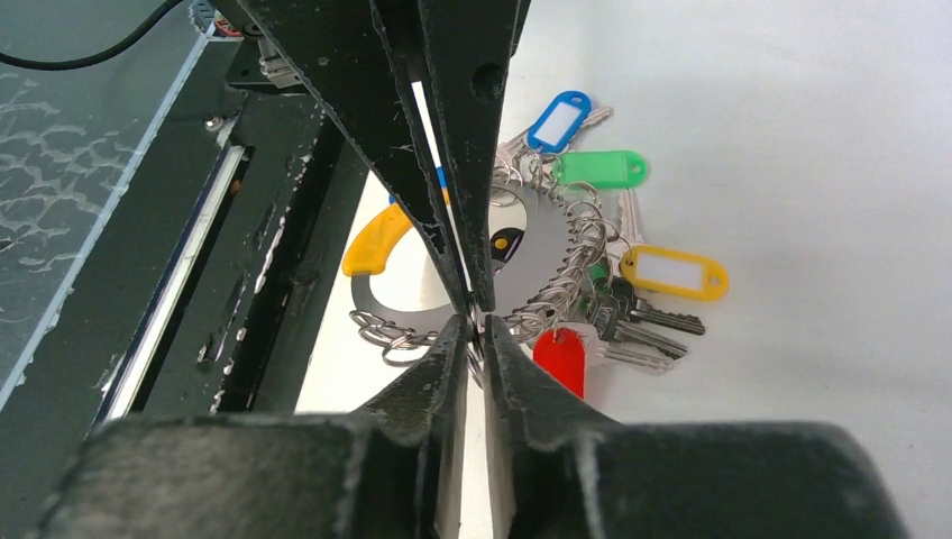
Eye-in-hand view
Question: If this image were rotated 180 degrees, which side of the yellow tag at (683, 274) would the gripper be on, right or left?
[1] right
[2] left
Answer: 1

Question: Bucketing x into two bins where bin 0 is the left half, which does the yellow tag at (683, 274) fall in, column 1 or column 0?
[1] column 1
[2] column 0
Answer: 1

